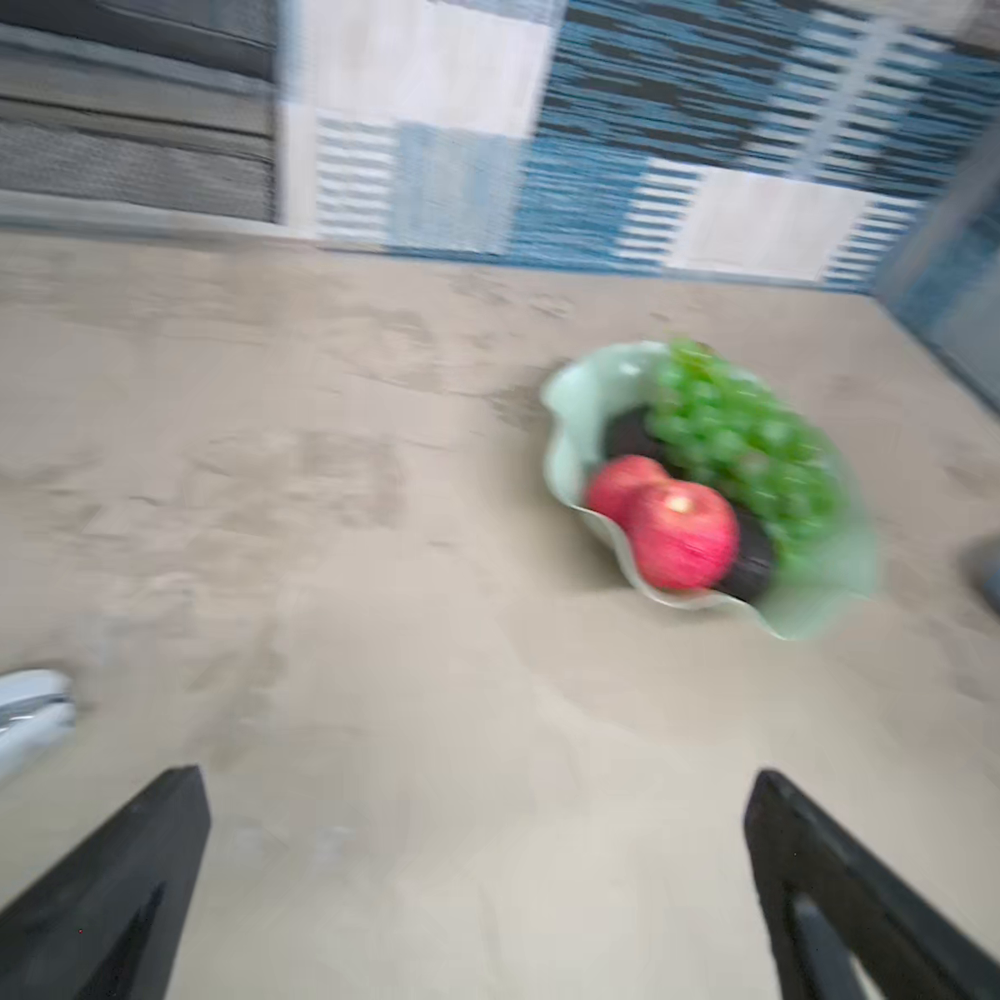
[request] Is the width of the red apple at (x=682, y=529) larger than 30 mm? Return a boolean.
[reply] true
[request] Which 3D move takes the red apple at (x=682, y=529) to the fruit bowl at (x=599, y=383), stated as camera left/right, up/down and forward/back distances? Use millimetres.
[reply] 18 mm left, 92 mm up and 116 mm forward
